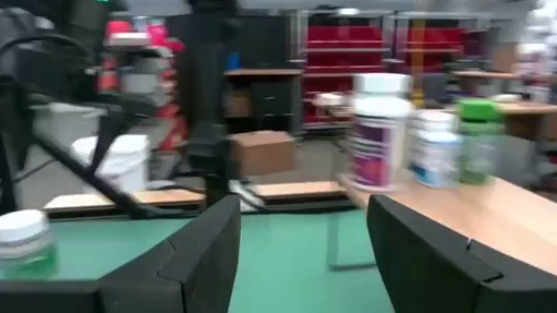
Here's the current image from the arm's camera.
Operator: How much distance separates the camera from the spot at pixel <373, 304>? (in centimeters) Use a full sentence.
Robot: The spot at pixel <373, 304> has a depth from the camera of 43.8 centimeters.
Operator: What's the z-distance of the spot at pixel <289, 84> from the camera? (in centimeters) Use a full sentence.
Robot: The camera sees the spot at pixel <289, 84> at a depth of 371.2 centimeters.
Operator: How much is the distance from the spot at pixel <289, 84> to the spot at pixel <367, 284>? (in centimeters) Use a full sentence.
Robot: The Euclidean distance from the spot at pixel <289, 84> to the spot at pixel <367, 284> measures 336.7 centimeters.
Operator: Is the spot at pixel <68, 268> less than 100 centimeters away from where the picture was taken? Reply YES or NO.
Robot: YES.
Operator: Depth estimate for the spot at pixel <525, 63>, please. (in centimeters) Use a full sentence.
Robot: Measured from the camera, the spot at pixel <525, 63> is 285.6 centimeters away.
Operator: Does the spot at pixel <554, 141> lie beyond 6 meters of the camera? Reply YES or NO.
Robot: NO.
